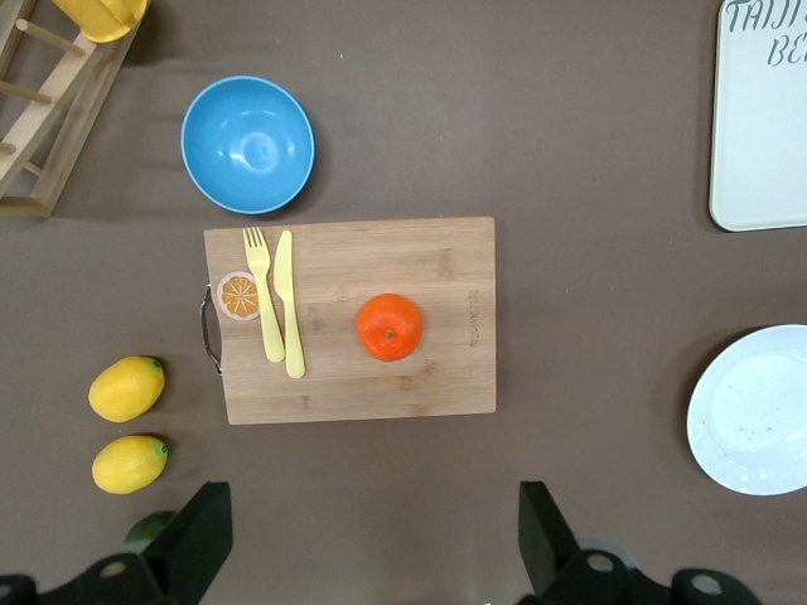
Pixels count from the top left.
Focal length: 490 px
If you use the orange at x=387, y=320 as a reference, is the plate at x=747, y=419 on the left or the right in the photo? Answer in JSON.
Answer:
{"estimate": "right"}
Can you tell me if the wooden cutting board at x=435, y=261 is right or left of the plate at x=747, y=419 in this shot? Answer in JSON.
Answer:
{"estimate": "left"}
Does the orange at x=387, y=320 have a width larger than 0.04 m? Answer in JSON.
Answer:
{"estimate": true}
